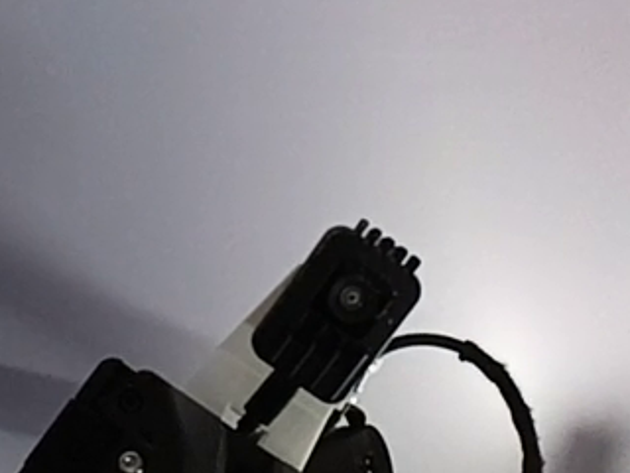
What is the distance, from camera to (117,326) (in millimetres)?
641

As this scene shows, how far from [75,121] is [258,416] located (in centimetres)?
45.6

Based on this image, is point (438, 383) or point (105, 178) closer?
point (105, 178)

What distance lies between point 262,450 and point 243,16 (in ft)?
1.573

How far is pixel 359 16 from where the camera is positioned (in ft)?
1.971

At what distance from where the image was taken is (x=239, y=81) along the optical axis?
1.960ft

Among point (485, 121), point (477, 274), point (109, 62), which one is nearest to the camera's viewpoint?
point (109, 62)

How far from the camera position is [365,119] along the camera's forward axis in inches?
24.73

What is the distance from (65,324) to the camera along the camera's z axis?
2.069 feet

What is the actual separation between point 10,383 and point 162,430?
0.552 meters

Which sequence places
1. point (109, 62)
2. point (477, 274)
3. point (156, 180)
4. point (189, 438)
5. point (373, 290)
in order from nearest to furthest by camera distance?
1. point (189, 438)
2. point (373, 290)
3. point (109, 62)
4. point (156, 180)
5. point (477, 274)

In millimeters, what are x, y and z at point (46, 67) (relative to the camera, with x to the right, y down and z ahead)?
(-247, -154, 562)

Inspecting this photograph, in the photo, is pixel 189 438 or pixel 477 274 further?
pixel 477 274

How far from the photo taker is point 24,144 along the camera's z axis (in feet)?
1.890

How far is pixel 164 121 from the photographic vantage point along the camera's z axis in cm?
59.5

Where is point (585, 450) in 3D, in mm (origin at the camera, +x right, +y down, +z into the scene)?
(356, 282, 795)

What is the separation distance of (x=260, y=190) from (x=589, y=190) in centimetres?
36.2

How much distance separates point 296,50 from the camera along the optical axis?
0.599 m

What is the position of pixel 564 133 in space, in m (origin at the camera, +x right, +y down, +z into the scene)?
(0.267, -0.107, 0.669)

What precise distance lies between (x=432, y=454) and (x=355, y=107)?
1.355ft

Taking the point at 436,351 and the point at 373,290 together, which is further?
the point at 436,351

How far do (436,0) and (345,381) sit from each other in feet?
1.642

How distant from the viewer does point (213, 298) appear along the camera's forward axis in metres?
0.650
